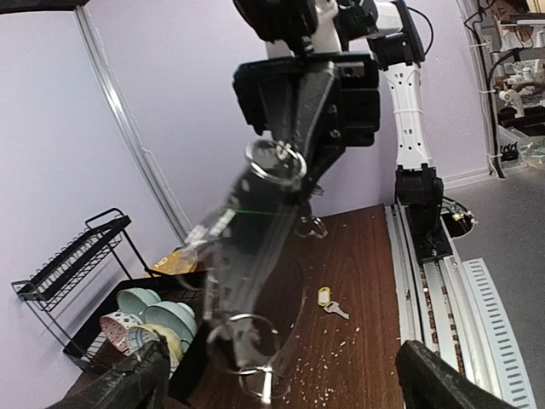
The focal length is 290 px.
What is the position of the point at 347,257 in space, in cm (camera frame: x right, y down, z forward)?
(13.8, 9.4, 58.4)

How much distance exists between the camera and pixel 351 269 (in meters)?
0.544

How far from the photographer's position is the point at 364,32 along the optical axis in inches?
9.64

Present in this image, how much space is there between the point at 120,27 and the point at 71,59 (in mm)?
183

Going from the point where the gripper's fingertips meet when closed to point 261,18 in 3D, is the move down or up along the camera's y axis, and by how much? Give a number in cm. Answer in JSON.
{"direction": "up", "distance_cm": 15.7}

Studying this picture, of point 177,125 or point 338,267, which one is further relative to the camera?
point 177,125

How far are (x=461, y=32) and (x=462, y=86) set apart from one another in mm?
134

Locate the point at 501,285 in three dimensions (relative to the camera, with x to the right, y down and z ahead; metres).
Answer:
(0.346, 0.114, 0.349)

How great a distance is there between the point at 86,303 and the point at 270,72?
2.409 feet

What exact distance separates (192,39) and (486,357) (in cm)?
91.2

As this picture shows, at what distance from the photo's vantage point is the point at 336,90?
16.0cm

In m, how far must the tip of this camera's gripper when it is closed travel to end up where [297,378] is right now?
0.337

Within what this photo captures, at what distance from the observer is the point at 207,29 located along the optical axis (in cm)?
63.4

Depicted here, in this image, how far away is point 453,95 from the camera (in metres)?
0.574

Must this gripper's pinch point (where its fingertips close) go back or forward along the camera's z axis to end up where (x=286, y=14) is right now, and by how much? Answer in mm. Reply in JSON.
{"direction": "forward", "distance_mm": 33}

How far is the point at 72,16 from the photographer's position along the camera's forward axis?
0.627m

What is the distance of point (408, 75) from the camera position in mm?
426

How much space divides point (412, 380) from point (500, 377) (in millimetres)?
309

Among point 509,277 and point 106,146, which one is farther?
point 106,146

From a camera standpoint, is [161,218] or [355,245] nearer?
[355,245]

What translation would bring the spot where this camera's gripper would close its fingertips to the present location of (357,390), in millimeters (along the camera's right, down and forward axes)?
(100, 182, 226)

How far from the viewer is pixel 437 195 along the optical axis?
45.9 cm

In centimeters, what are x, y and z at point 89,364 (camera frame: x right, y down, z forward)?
(-40.0, 31.7, 45.0)

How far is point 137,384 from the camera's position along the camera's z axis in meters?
0.069

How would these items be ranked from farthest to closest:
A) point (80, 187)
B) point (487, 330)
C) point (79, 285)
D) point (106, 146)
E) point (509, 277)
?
point (106, 146)
point (80, 187)
point (79, 285)
point (509, 277)
point (487, 330)

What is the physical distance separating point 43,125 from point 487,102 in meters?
1.135

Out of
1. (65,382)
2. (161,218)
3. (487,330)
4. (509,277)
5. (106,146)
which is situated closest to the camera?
(487,330)
